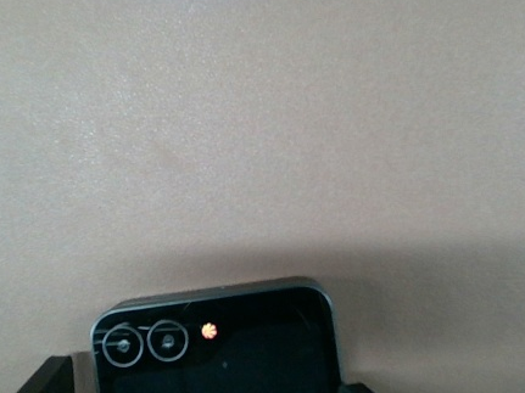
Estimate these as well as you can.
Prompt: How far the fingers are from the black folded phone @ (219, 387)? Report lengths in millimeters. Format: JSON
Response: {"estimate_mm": 21}

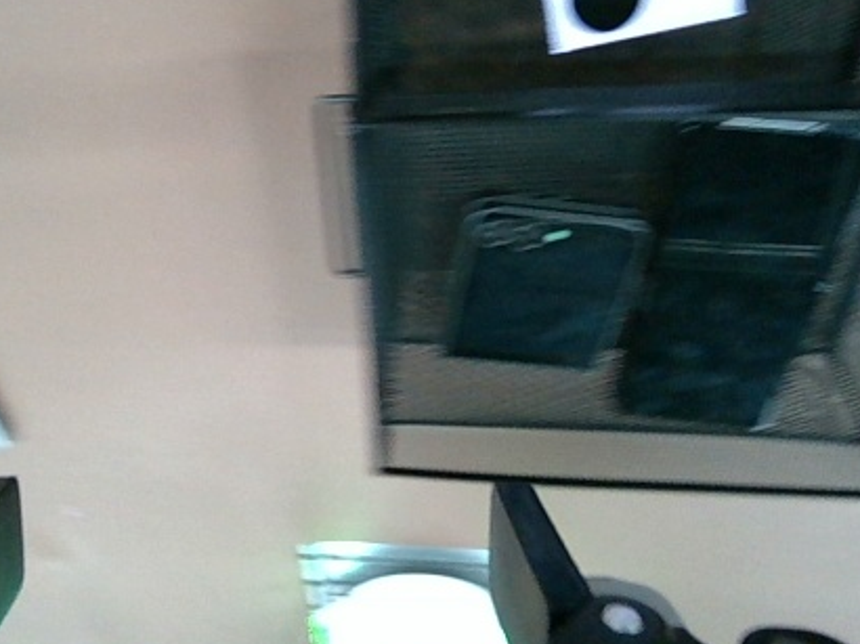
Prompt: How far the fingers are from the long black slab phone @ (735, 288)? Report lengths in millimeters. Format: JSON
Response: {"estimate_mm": 254}

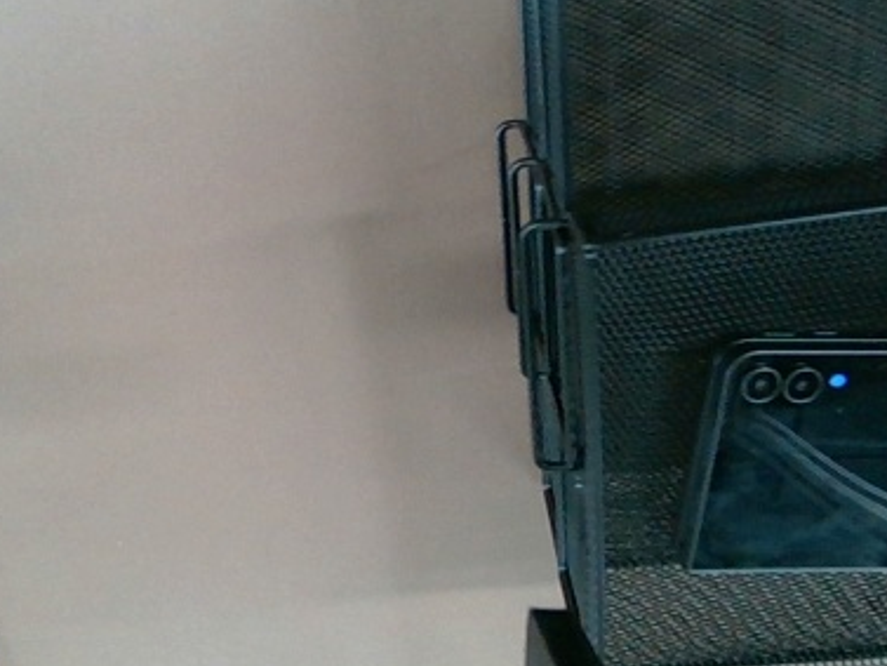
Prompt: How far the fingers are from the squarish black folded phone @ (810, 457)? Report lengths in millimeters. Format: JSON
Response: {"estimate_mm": 211}

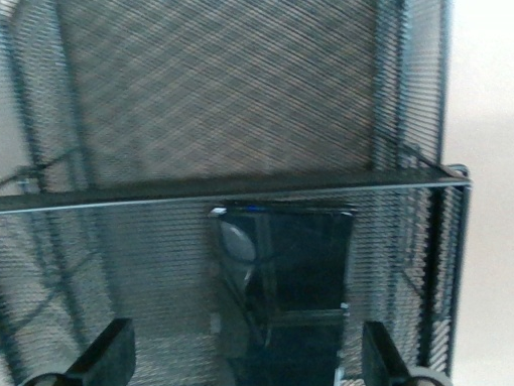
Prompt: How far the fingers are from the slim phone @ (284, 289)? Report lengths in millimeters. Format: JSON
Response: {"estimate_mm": 44}

